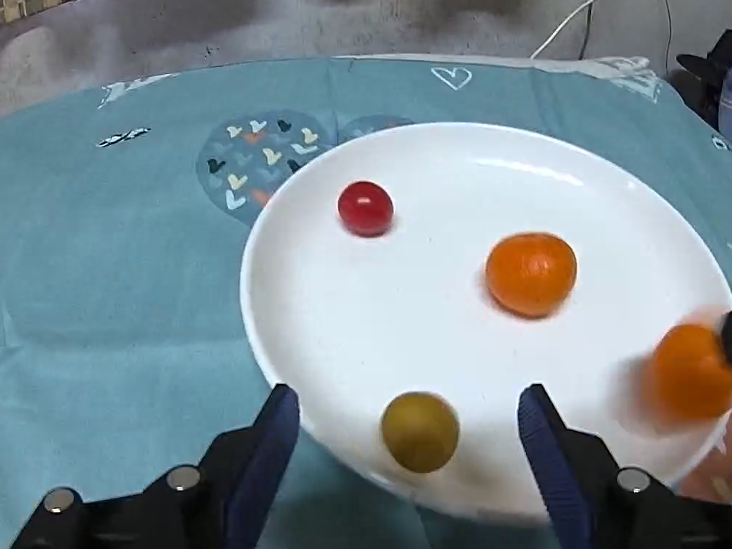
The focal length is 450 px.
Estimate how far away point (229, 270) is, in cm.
23.1
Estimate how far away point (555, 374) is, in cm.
19.9
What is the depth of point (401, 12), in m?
0.83
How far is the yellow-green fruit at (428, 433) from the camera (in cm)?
15.4
